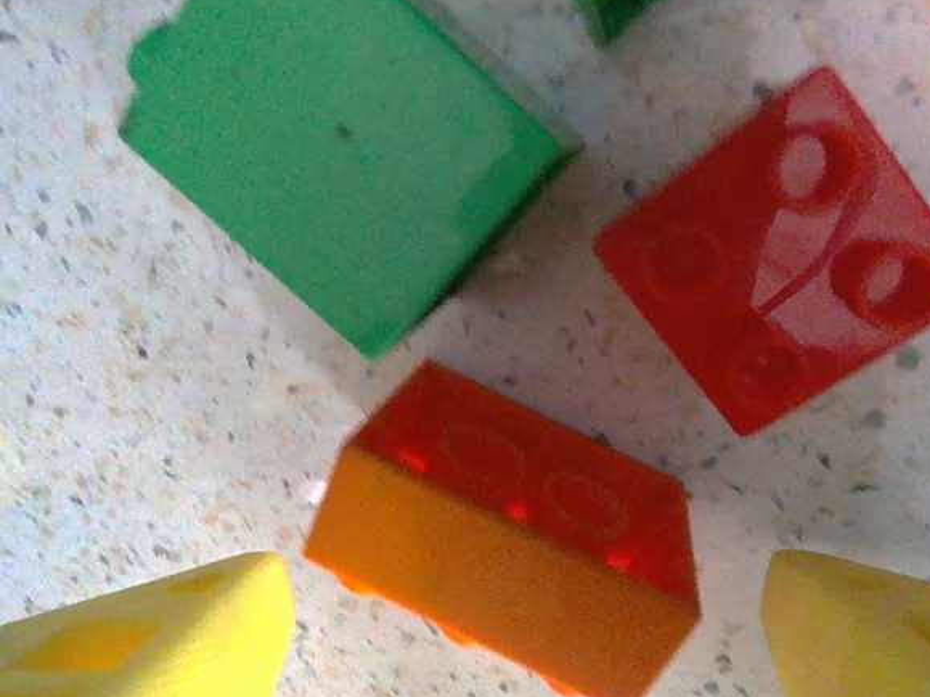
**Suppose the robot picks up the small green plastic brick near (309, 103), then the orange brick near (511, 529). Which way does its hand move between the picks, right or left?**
right

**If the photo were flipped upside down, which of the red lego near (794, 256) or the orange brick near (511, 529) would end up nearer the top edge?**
the orange brick

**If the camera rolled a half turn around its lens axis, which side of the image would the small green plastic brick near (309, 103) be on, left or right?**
right

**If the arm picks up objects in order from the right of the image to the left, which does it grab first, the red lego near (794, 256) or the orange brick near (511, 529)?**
the red lego

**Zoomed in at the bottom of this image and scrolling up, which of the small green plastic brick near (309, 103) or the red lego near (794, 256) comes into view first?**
the red lego

